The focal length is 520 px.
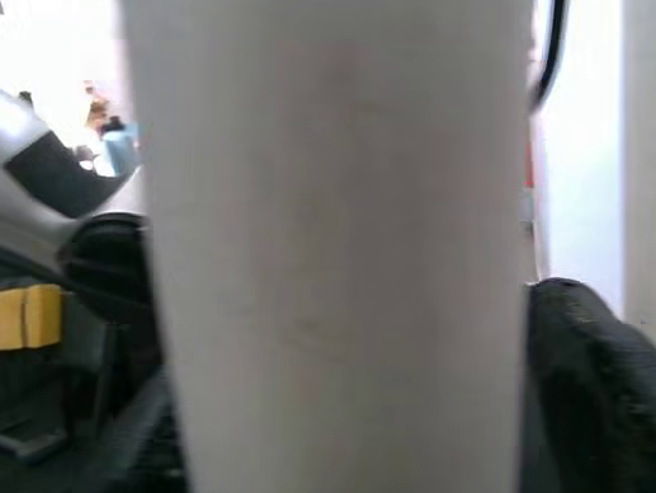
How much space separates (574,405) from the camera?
68 mm

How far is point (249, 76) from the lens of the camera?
4.7cm

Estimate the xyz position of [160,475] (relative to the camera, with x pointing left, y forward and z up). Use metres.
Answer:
(0.018, 0.056, -0.025)

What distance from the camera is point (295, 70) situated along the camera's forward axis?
4.6 cm

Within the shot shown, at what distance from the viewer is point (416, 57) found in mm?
44

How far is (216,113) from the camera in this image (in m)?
0.050

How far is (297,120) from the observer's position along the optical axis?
0.154 feet

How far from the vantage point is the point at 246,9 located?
4.5 cm

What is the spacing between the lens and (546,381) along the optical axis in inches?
3.06

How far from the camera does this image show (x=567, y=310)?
0.242 ft
